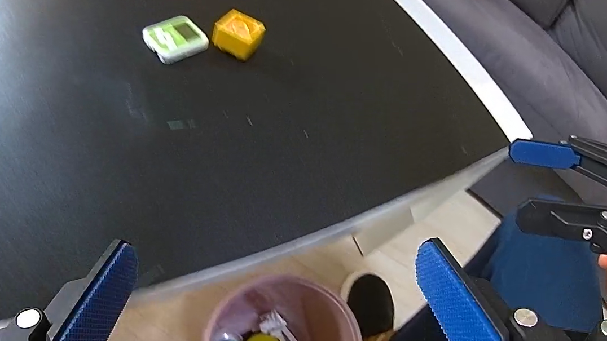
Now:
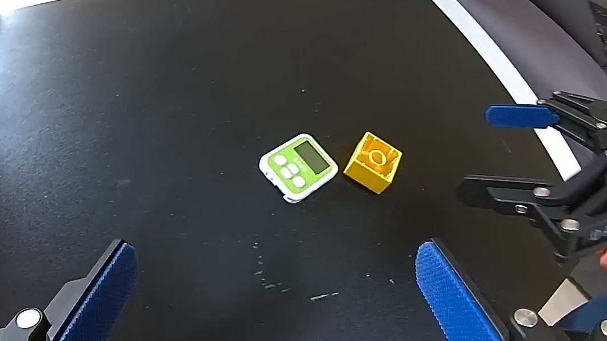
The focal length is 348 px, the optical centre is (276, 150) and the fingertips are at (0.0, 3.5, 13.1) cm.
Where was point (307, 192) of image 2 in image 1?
[179, 56]
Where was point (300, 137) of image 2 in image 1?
[180, 19]
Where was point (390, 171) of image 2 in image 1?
[255, 41]
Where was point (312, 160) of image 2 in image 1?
[187, 34]
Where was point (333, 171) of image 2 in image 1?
[204, 42]
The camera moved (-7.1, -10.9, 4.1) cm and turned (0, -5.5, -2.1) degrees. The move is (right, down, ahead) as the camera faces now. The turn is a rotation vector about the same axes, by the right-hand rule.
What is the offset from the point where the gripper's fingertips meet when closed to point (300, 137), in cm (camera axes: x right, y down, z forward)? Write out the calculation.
In image 1: (180, 19)
Lens distortion: too large to triangulate
Depth by eye: about 25.4 cm
Right of the camera = (x - centre x) * depth / focal length = (300 - 276) * 25.4 / 348 = 1.8 cm
Down from the camera = (y - centre y) * depth / focal length = (137 - 150) * 25.4 / 348 = -0.9 cm
Offset = (right, down, depth) - fingertips = (1.8, -0.9, 25.4) - (0.0, 3.5, 13.1) = (1.8, -4.4, 12.3) cm
Is that point where the fingertips would close? no
